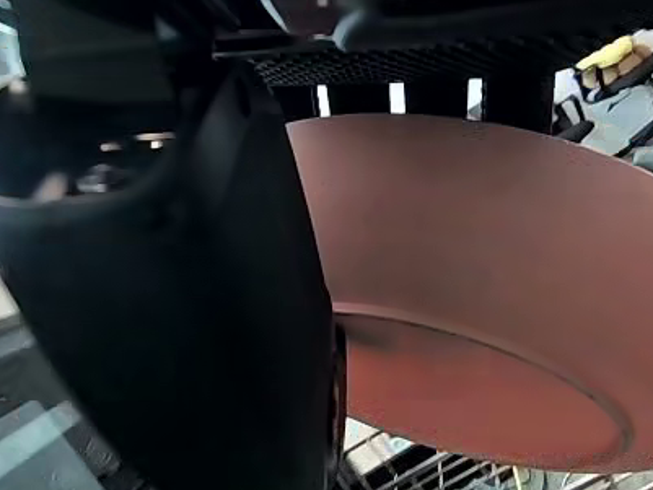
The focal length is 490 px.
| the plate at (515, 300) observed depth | 3.3 in |
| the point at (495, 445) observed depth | 7.9 in |
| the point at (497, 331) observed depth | 3.3 in |
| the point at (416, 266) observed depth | 3.4 in |
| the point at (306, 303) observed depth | 2.6 in |
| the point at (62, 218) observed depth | 1.9 in |
